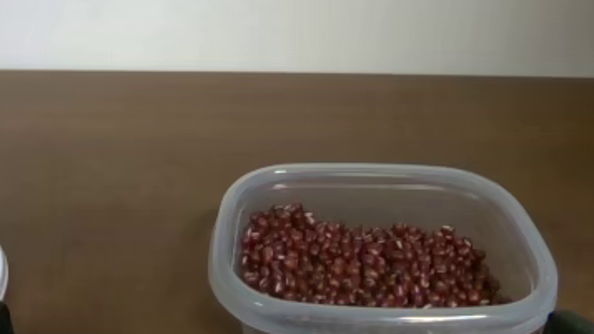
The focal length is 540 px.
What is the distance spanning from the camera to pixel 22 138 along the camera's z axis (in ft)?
1.592

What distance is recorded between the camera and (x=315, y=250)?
0.957ft

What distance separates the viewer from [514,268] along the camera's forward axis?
27.8cm

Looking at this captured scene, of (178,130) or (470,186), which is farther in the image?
(178,130)

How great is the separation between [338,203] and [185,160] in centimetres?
18.7

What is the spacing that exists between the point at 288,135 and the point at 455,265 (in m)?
0.241

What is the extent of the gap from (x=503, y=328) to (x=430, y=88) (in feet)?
1.337

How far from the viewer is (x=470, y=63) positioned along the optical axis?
62.5 centimetres

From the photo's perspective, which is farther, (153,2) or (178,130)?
(153,2)

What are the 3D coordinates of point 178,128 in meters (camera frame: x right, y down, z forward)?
(-0.112, -0.037, 0.509)

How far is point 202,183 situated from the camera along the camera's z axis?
17.11 inches

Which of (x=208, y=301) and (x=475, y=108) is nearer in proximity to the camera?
(x=208, y=301)

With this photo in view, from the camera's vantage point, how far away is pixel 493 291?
0.935 ft

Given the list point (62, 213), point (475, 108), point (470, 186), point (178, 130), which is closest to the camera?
point (470, 186)

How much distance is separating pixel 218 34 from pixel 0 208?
11.91 inches

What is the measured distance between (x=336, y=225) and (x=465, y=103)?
0.313 m

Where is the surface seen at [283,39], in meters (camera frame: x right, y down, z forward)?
(-0.015, -0.146, 0.605)

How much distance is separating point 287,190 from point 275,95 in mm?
274

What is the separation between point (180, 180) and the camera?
0.436 metres

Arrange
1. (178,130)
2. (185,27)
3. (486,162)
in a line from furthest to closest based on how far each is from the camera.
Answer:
(185,27)
(178,130)
(486,162)

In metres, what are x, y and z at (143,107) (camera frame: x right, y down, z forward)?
(-0.156, -0.061, 0.544)

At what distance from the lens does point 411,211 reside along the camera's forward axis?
32.4 centimetres

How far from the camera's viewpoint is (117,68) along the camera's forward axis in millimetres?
620
